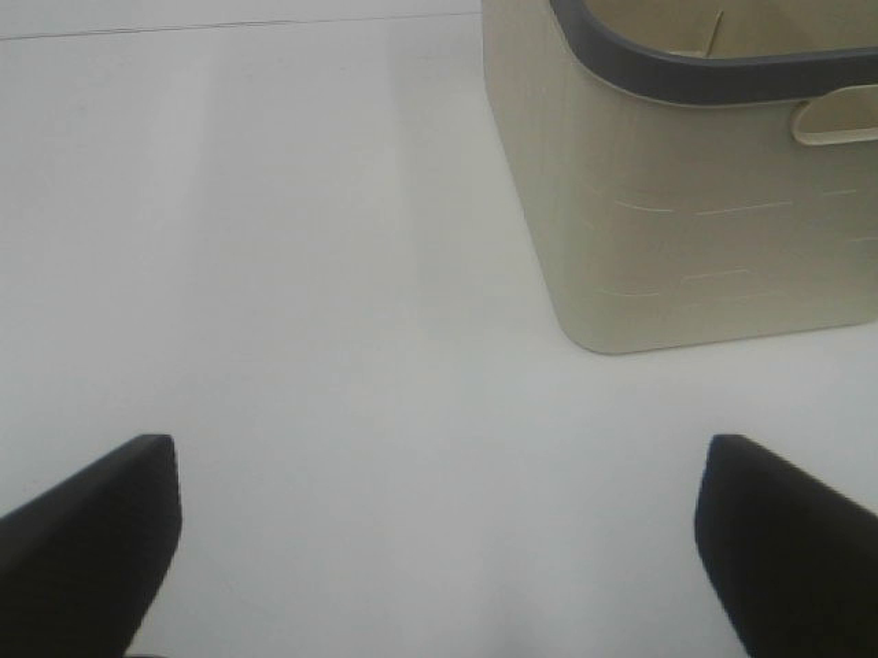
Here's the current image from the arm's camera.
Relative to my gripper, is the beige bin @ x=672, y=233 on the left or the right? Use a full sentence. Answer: With the gripper as reference, the beige bin @ x=672, y=233 sits to the right.
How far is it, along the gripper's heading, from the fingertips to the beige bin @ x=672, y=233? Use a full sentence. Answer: Ignoring sideways offset, the beige bin @ x=672, y=233 is ahead of the fingertips along the tool axis by 8.5 in.
